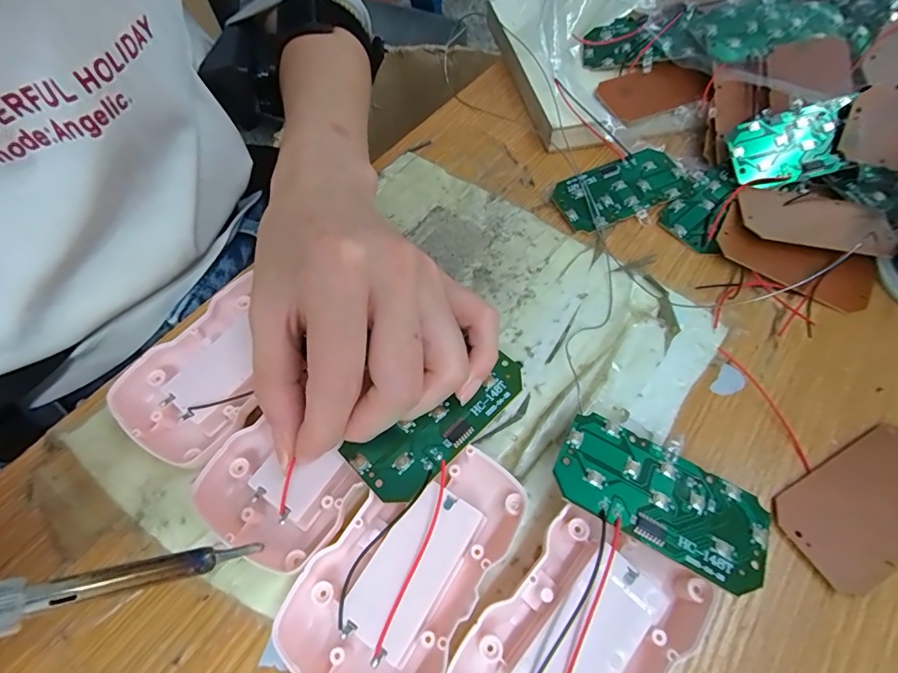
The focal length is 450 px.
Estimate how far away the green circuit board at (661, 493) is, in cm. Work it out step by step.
Edges: (563, 443), (765, 558)
Actual size ≈ 8.3 cm
Size in pixels = sqrt((765 - 563)^2 + (558 - 443)^2) = 232 px
Depth = focal length * actual size / size in pixels = 450 * 8.3 / 232 = 16.1 cm
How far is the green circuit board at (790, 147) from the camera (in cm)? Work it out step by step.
Edges: (726, 136), (848, 109)
Actual size ≈ 6.7 cm
Size in pixels = sqrt((848 - 726)^2 + (136 - 109)^2) = 125 px
Depth = focal length * actual size / size in pixels = 450 * 6.7 / 125 = 24.1 cm
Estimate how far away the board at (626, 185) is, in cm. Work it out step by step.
Edges: (562, 215), (683, 168)
Actual size ≈ 7.3 cm
Size in pixels = sqrt((683 - 562)^2 + (215 - 168)^2) = 130 px
Depth = focal length * actual size / size in pixels = 450 * 7.3 / 130 = 25.3 cm
